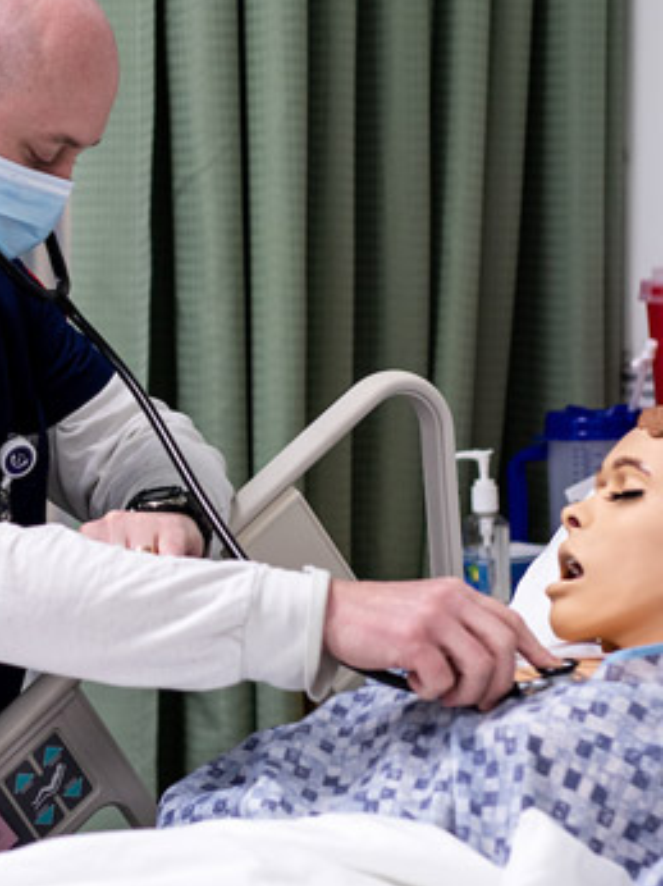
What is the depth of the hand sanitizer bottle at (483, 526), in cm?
306.6
